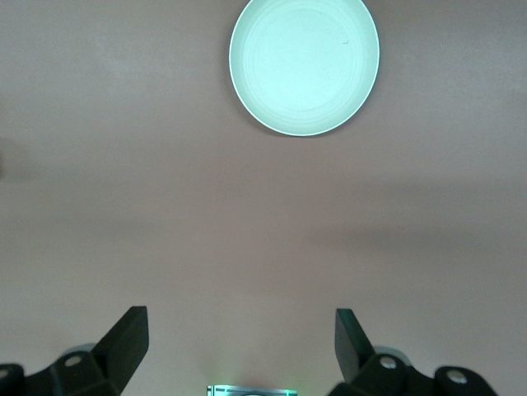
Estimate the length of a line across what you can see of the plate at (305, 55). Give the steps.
Real size ≈ 22.5 cm
Edge pixels: (230, 68), (377, 68)
Size in the image = 377 − 230 = 147 px
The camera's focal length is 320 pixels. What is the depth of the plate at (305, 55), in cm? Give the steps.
Depth = focal length × real size / size in the image = 320 × 22.5 / 147 = 49.0 cm
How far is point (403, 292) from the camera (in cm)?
58.5
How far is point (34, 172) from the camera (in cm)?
56.5
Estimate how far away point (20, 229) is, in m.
0.59
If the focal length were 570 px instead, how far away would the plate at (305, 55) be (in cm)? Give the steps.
Depth = focal length × real size / size in the image = 570 × 22.5 / 147 = 87.2 cm
